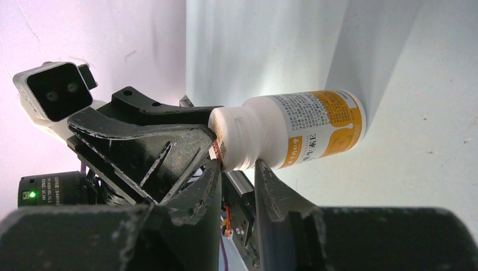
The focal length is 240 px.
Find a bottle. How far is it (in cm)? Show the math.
Pixel: (287, 129)
Endpoints: (283, 94), (290, 165)
Apparent size = sqrt((290 - 283)**2 + (165 - 94)**2) = 71 px
Actual size ~ 4.6 cm
Distance = focal length * actual size / apparent size = 240 * 4.6 / 71 = 15.5 cm
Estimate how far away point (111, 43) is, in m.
0.51
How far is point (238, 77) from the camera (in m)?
0.34
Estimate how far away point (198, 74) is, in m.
0.49
